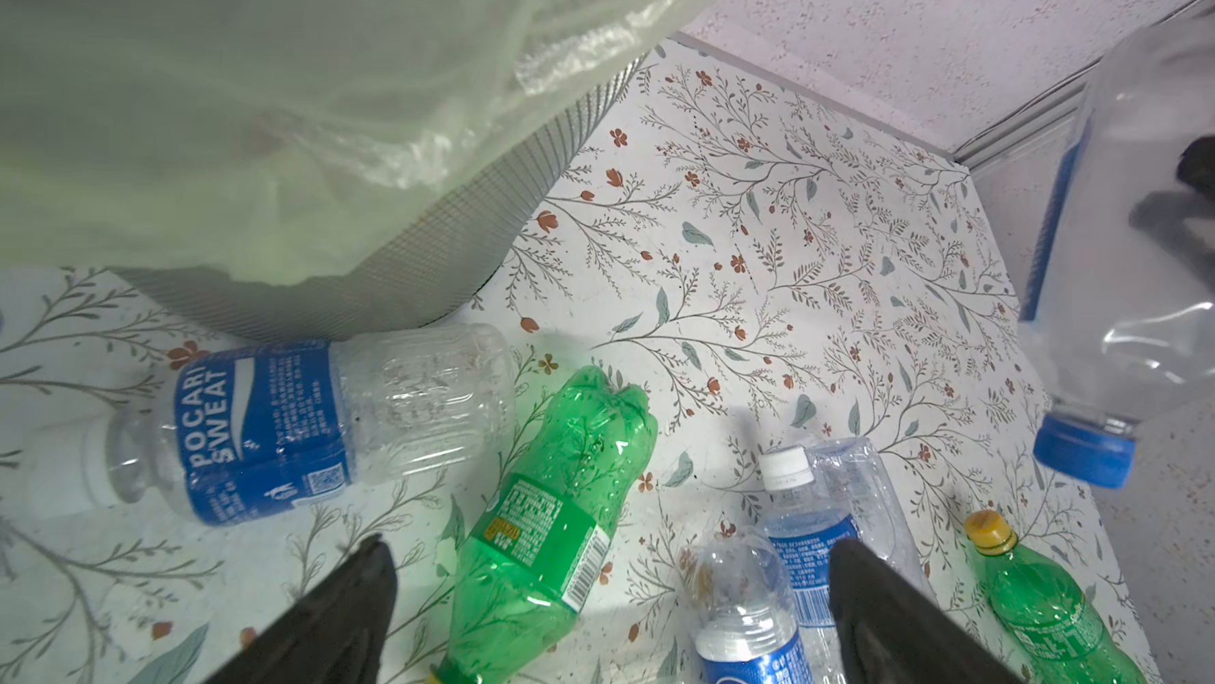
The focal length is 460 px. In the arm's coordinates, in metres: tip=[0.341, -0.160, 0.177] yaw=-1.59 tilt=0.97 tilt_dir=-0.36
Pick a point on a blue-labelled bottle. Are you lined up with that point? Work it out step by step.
Blue-labelled bottle: pixel (284, 423)
Spot straight below the gripper: (500, 543)
Gap right in the picture ≈ -0.084 m
Gap up in the picture ≈ 0.038 m
Picture right, in the arm's axes = (cos(yaw), sin(yaw)) = (cos(-1.59), sin(-1.59)) = (-0.019, -1.000)
Picture up, in the arm's axes = (-sin(yaw), cos(yaw)) = (1.000, -0.019)
Move = gap right · picture right + gap up · picture up = -0.084 · (-0.019, -1.000) + 0.038 · (1.000, -0.019) = (0.040, 0.083) m
Target = tip + move = (0.341, -0.160) + (0.040, 0.083) = (0.381, -0.077) m
Distance to move = √(0.040² + 0.083²) = 0.092 m
Lined up (within 0.02 m)? 0.092 ≥ 0.02, so no
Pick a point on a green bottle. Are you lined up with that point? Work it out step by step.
Green bottle: pixel (561, 501)
Spot straight below the gripper: (500, 543)
Gap right in the picture ≈ 0.024 m
Gap up in the picture ≈ 0.015 m
Picture right, in the arm's axes = (cos(yaw), sin(yaw)) = (cos(-1.59), sin(-1.59)) = (-0.019, -1.000)
Picture up, in the arm's axes = (-sin(yaw), cos(yaw)) = (1.000, -0.019)
Move = gap right · picture right + gap up · picture up = 0.024 · (-0.019, -1.000) + 0.015 · (1.000, -0.019) = (0.015, -0.024) m
Target = tip + move = (0.341, -0.160) + (0.015, -0.024) = (0.356, -0.184) m
Distance to move = √(0.015² + (-0.024)²) = 0.028 m
Lined up (within 0.02 m)? 0.028 ≥ 0.02, so no
